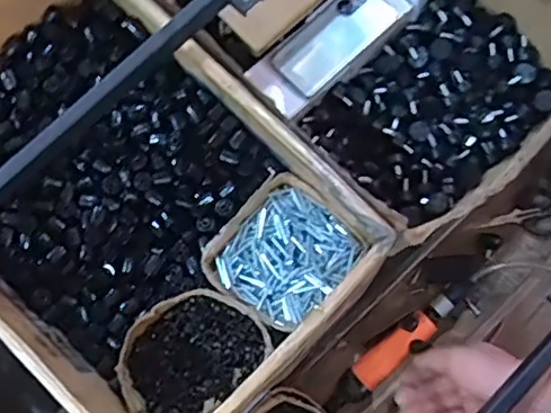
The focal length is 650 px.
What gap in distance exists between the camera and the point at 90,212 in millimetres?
787

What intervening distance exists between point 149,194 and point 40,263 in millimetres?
150

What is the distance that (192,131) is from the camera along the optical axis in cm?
78.6

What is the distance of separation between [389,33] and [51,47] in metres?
0.422

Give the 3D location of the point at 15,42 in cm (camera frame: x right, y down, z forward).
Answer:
(-32.0, -20.1, 82.7)

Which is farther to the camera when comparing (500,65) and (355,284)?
(500,65)

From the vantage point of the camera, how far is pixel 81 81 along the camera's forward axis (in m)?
0.805

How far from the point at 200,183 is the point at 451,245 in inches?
13.60

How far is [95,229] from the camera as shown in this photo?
783 mm

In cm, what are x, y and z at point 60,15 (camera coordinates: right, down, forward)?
(-26.3, -23.4, 82.2)

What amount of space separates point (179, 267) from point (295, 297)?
147 mm

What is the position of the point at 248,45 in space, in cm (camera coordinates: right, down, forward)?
(-3.2, -19.4, 79.6)

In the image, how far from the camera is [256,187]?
0.774m

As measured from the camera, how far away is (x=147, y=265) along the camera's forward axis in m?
0.776

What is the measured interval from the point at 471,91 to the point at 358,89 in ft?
0.480

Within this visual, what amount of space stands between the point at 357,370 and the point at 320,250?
15.7cm

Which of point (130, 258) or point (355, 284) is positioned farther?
point (130, 258)

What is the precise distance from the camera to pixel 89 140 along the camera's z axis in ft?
2.613

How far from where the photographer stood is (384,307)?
0.821m

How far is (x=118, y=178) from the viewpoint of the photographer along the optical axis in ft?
2.613
